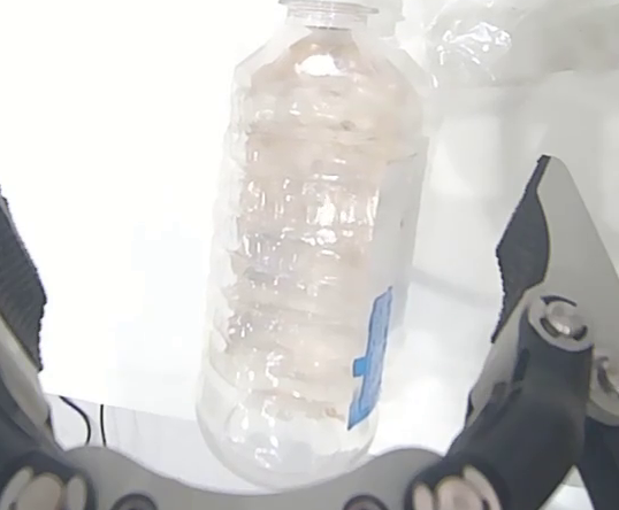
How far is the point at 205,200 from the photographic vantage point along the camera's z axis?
23.3 centimetres

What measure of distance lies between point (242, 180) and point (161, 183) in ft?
0.14

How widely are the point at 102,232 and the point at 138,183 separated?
3.3 centimetres

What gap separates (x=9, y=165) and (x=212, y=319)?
12.2 centimetres

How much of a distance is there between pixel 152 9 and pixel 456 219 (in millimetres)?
145

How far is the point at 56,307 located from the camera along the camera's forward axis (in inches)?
10.64

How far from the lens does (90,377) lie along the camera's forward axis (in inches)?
11.11

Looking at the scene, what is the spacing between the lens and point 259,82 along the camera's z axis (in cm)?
20.2

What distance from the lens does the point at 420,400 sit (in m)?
0.24

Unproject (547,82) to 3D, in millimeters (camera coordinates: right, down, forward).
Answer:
(82, -59, 189)

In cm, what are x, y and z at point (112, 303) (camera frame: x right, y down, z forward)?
(-9.3, 2.4, 26.3)

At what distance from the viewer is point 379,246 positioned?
0.22 m

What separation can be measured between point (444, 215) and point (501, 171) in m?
0.03

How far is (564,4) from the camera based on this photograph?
17.7 cm

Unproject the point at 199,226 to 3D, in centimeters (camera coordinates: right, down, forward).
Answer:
(-4.7, -1.2, 23.7)

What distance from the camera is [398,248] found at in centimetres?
21.9

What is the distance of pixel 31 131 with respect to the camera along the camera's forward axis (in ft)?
0.78

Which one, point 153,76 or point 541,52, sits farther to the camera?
point 153,76

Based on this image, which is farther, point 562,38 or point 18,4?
point 18,4

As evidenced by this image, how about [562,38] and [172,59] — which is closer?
[562,38]
